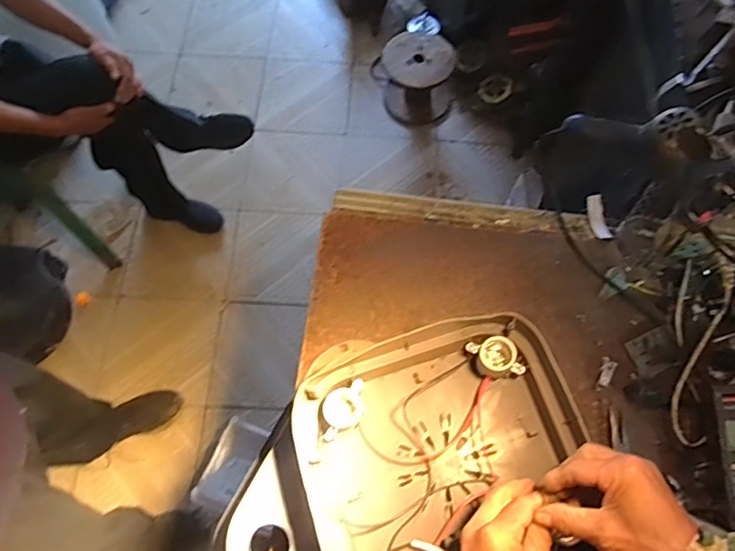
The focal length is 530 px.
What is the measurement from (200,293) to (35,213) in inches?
20.66

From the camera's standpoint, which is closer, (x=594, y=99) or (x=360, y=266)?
(x=360, y=266)

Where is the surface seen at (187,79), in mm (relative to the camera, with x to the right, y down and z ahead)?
(-569, -626, 1799)

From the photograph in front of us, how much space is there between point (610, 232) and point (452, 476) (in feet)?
1.368

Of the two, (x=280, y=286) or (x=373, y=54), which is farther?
(x=373, y=54)

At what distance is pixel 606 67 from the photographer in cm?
106.5

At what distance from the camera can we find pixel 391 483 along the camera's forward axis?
53.5 centimetres

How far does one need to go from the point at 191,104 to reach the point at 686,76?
4.653 feet

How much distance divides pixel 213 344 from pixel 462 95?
1171 millimetres

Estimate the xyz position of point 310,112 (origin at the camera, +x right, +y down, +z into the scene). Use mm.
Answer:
(-179, -521, 1765)

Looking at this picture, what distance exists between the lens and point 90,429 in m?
1.146

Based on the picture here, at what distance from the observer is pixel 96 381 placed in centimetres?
137.2

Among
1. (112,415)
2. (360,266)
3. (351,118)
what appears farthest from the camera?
(351,118)

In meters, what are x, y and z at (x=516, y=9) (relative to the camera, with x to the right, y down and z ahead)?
(0.456, -0.806, 1.628)

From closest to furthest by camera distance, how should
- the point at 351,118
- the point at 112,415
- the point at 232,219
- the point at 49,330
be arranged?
the point at 112,415 < the point at 49,330 < the point at 232,219 < the point at 351,118

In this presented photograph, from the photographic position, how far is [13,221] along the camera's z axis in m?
1.548

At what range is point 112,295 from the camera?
1.500m

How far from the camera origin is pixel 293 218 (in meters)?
1.587

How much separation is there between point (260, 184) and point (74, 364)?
2.268ft

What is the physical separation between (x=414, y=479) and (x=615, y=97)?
86.5 cm

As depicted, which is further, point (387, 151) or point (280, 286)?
point (387, 151)

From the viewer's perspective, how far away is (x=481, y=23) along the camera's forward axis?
1.656 m

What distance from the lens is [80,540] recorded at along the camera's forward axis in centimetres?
89.6
